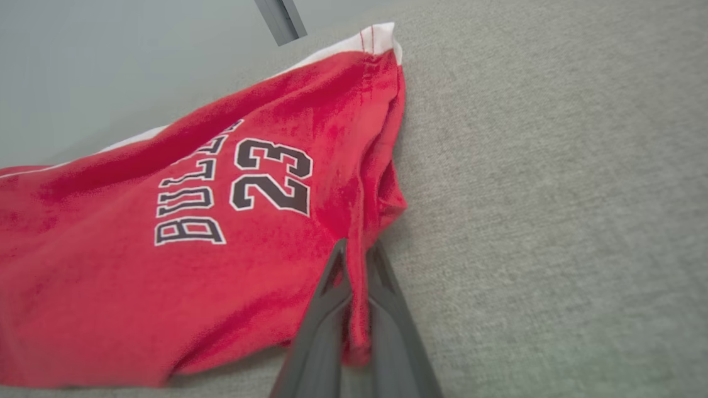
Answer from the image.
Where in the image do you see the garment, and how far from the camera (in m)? (200, 217), 0.116 meters
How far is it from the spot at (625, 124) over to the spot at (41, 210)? around 0.267 meters
